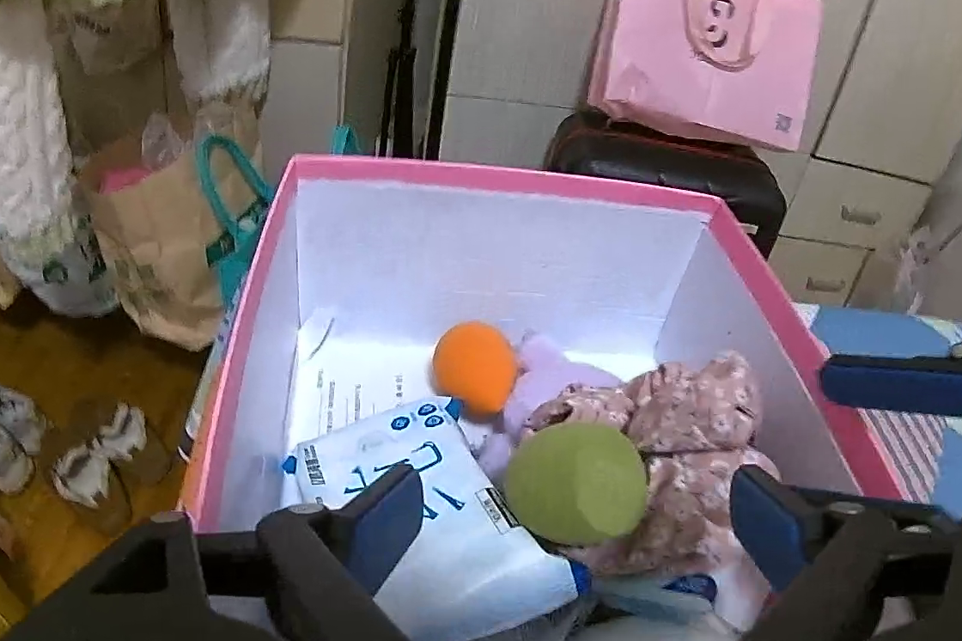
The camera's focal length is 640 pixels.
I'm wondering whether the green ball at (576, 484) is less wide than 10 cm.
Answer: Yes.
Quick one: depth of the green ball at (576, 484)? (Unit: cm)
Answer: About 18.5 cm.
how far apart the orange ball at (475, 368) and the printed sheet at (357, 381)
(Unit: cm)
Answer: Approximately 6.5 cm.
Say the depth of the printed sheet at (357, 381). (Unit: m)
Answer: Close to 0.307 m.
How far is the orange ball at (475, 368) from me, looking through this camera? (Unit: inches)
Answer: Maybe 11.4 in.
